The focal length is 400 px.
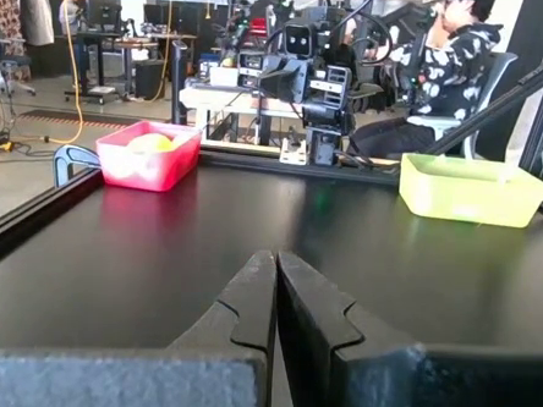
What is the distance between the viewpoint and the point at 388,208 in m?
0.632

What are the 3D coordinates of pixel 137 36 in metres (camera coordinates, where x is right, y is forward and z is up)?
(-1.634, 4.693, 2.041)

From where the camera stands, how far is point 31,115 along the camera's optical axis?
4.144m

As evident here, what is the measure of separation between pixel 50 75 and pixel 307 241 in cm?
563.4

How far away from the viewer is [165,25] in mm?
4649

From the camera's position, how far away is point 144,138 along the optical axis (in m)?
0.694

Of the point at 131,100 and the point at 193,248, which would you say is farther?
the point at 131,100

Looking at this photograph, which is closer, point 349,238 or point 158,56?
point 349,238

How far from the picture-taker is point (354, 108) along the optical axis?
0.799 meters

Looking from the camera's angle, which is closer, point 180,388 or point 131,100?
point 180,388

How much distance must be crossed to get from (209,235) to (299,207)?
164 mm

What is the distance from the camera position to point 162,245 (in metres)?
0.459

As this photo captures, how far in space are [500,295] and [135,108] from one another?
194.75 inches

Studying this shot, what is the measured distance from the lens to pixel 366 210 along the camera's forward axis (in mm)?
618

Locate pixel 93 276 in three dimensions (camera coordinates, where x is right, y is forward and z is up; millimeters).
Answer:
(-179, 386, -74)

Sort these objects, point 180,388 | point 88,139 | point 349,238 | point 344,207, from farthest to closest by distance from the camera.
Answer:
point 88,139, point 344,207, point 349,238, point 180,388

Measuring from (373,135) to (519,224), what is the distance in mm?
1210

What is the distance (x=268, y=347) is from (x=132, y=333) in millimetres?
297

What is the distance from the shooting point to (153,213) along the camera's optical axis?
0.534m

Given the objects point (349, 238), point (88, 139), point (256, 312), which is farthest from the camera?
point (88, 139)

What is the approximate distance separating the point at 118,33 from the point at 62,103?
108.7cm

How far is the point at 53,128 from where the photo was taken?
12.520ft

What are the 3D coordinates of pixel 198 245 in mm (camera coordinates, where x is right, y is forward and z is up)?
(-87, 468, -50)
